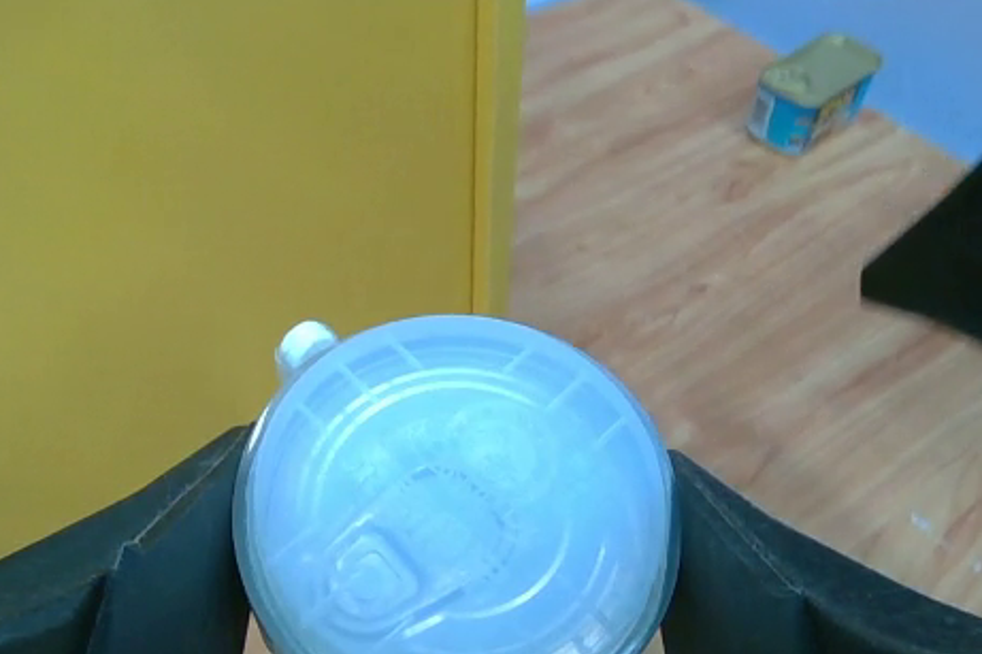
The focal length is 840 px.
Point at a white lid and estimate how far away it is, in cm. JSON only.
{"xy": [456, 537], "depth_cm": 11.4}
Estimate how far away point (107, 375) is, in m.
0.26
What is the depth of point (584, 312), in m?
0.53
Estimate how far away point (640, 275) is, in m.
0.55
